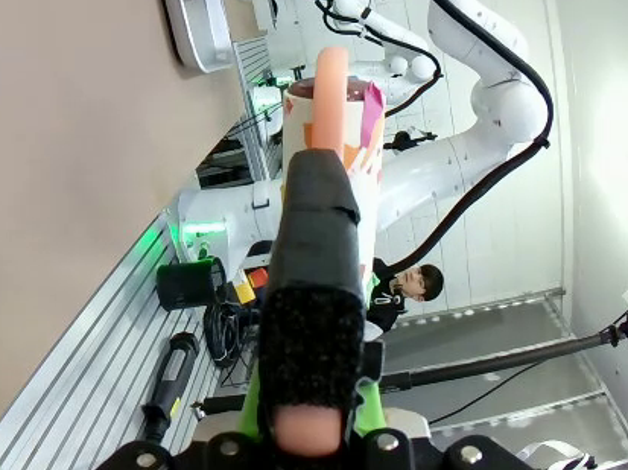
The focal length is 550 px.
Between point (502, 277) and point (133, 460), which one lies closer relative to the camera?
point (133, 460)

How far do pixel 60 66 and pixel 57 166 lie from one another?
0.286 feet

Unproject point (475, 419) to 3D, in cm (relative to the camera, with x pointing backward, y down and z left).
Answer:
(-332.6, 118.5, -104.6)

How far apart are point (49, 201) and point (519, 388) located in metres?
3.672

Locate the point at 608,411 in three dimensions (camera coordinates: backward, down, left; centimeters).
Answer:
(-309.4, 115.0, -191.1)

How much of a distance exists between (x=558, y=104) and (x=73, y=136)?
3.898 metres

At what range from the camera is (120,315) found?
0.742 m

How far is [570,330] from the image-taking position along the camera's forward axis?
159.17 inches

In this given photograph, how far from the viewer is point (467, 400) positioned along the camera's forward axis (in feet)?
11.427

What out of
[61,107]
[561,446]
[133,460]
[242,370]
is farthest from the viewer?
[561,446]

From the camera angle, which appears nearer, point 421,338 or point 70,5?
point 70,5

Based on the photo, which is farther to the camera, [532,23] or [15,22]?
[532,23]

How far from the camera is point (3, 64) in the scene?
0.314 m

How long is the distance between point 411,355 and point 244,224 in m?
3.349

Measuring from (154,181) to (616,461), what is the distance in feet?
10.607

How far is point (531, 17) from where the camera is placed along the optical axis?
11.370ft

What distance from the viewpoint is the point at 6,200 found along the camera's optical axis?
0.306 metres

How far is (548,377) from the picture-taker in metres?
3.514

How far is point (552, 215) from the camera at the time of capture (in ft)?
13.246

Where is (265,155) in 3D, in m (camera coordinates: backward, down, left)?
(-2.220, -0.321, 0.196)

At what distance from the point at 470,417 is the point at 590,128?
79.88 inches

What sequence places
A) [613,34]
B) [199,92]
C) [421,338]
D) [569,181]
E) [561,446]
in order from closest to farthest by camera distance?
[199,92] < [561,446] < [613,34] < [569,181] < [421,338]

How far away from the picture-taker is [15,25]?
330mm
